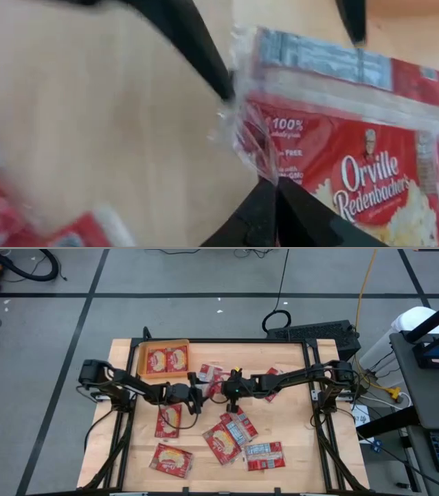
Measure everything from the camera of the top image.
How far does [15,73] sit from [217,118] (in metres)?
0.139

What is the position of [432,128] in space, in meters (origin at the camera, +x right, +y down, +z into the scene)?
(0.163, 0.003, 0.205)

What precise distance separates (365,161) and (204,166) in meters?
0.109

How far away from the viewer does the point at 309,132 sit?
195 millimetres

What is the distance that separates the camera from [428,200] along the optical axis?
0.186 metres

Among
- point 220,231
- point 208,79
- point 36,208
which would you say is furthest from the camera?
point 36,208

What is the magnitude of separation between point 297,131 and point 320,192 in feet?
0.143

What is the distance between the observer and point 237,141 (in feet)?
0.642

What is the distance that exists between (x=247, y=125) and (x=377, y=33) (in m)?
0.157

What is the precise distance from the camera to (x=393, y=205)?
0.179m

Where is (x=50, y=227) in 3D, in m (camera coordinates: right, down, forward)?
(-0.095, 0.059, 0.167)

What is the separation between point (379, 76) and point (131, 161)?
19.3 centimetres

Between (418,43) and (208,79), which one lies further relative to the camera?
(418,43)

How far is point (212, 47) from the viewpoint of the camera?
13.7cm

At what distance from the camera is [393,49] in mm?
244

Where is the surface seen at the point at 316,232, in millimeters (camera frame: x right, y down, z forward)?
(22, 24, 61)

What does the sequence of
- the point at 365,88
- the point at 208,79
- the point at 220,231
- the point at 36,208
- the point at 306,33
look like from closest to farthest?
1. the point at 220,231
2. the point at 208,79
3. the point at 36,208
4. the point at 365,88
5. the point at 306,33

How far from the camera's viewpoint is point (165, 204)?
177 millimetres

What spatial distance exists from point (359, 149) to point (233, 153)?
89 mm

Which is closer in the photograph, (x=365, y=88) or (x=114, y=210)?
(x=114, y=210)

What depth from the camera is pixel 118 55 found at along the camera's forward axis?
218 millimetres

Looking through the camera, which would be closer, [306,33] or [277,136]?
[277,136]

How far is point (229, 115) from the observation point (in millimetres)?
203
